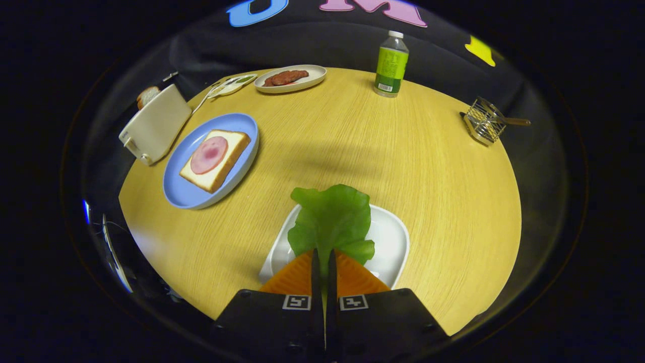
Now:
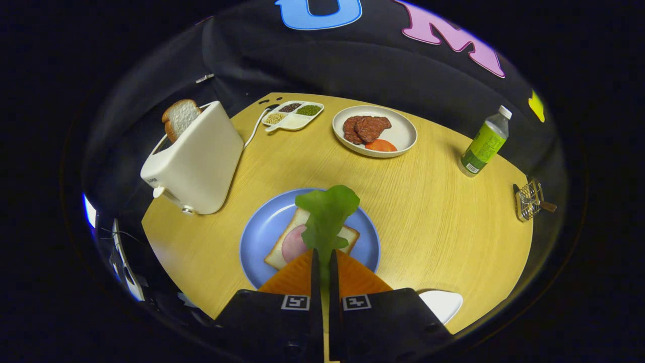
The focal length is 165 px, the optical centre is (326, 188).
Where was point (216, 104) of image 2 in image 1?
[172, 85]
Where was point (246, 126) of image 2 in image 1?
[197, 102]
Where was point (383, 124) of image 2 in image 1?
[300, 74]
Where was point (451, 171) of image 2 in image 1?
[366, 95]
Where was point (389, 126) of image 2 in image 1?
[306, 75]
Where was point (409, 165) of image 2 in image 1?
[316, 93]
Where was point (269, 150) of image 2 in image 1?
[208, 110]
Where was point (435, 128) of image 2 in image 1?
[357, 73]
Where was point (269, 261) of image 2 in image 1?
[183, 172]
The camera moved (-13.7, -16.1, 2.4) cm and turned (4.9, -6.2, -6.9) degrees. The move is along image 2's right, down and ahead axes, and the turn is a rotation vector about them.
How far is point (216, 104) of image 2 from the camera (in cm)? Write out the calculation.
In image 1: (172, 85)
Lens distortion: too large to triangulate
Estimated depth ≈ 23.9 cm
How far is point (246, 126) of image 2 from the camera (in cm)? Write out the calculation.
In image 1: (197, 102)
Lens distortion: too large to triangulate
Estimated depth ≈ 44.6 cm
